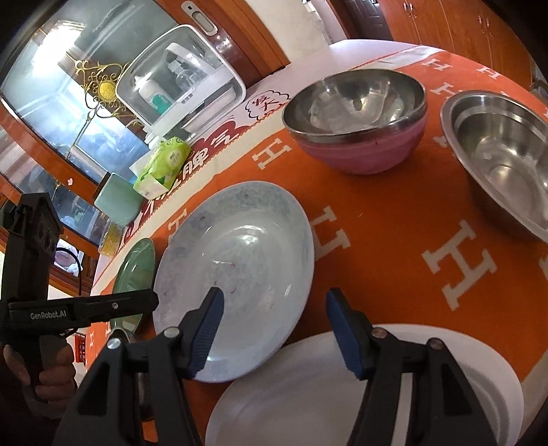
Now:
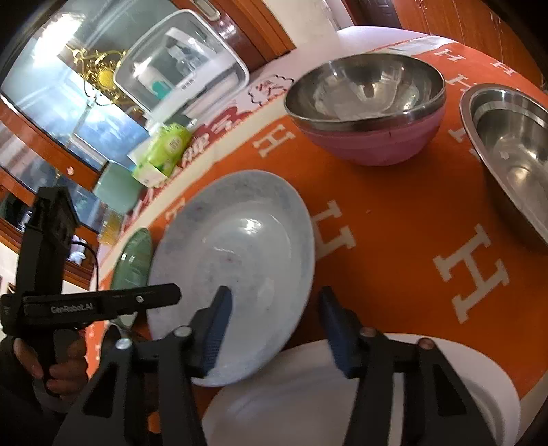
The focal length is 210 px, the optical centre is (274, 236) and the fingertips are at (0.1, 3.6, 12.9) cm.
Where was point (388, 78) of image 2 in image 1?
[376, 92]
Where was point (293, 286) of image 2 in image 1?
[294, 285]
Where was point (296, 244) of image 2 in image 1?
[296, 247]
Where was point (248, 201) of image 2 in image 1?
[250, 209]
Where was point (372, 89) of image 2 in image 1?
[361, 103]
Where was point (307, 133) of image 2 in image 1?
[303, 145]
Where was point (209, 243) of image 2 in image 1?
[213, 250]
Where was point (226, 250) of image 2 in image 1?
[230, 256]
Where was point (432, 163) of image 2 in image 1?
[418, 167]
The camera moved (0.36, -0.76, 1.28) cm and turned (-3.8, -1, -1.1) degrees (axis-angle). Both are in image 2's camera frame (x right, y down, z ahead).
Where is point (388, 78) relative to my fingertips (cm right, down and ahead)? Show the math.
Match in image 1: (376, 92)
Lens distortion: too large to triangulate
Estimated depth ~ 11.3 cm
Right of the camera ~ 9.1 cm
Down from the camera ~ -12.6 cm
Offset = (right, down, depth) - fingertips = (9.1, -12.6, 11.3) - (0.1, 3.6, 12.9) = (9.0, -16.2, -1.6) cm
Between the fingers? no
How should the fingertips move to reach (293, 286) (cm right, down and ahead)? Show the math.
Match in image 1: (294, 285)
Lens distortion: small
Without the rotation = (294, 285) rotated by (3.8, 1, 1.1) degrees = (297, 271)
Shift in y = 271 - 286 = -15 px
Pixels from centre = 271 - 236 = 35 px
Depth = (focal length * move down - pixels from centre * move ahead) / shift = (210 * (-0.76) - 35 * 1.28) / (-15) = (-159.6 - 44.8) / (-15) = -204.4 / (-15) = 13.6 cm
Right of the camera = (x - centre x) * depth / focal length = (293 - 274) * 13.6 / 210 = 1.2 cm
Down from the camera = (y - centre y) * depth / focal length = (286 - 236) * 13.6 / 210 = 3.2 cm
Offset = (right, down, depth) - fingertips = (1.2, 3.2, 13.6) - (0.1, 3.6, 12.9) = (1.1, -0.4, 0.7) cm
Between the fingers? maybe
